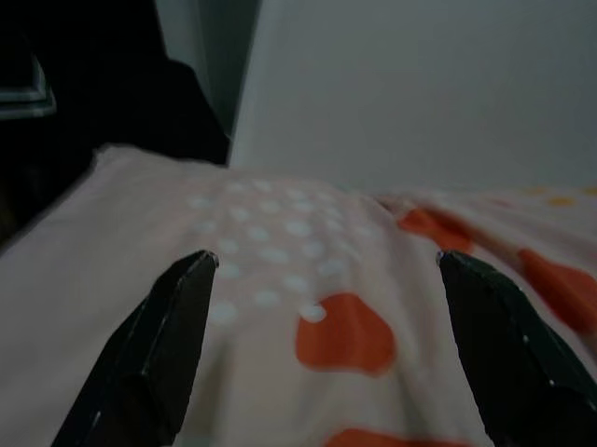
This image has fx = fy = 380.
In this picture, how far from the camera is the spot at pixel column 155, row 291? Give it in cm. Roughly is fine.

8 centimeters.

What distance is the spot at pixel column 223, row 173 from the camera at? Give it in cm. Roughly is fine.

31 centimeters.

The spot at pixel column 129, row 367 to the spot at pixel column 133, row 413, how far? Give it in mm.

9 millimeters.

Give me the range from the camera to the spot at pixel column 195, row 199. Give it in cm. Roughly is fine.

27 centimeters.

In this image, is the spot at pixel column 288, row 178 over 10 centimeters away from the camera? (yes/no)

Yes.

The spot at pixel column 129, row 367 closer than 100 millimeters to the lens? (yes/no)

Yes.

